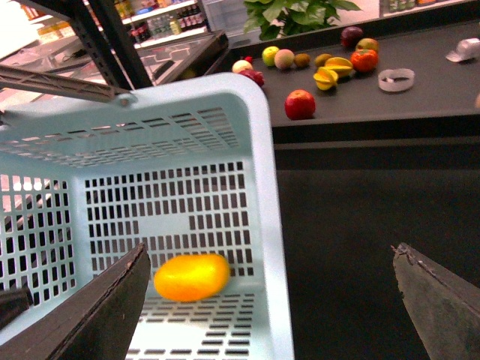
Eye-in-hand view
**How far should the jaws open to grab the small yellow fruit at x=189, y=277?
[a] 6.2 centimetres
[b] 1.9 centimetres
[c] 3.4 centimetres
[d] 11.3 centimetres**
[a] 6.2 centimetres

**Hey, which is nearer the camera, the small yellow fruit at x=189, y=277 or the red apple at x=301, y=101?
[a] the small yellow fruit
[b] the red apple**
[a] the small yellow fruit

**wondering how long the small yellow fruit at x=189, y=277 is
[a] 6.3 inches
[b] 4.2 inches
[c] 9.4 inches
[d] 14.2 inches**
[b] 4.2 inches

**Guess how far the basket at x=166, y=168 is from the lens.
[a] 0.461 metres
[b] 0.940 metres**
[a] 0.461 metres

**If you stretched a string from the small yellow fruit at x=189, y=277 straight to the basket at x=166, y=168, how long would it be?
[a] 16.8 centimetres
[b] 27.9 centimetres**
[a] 16.8 centimetres

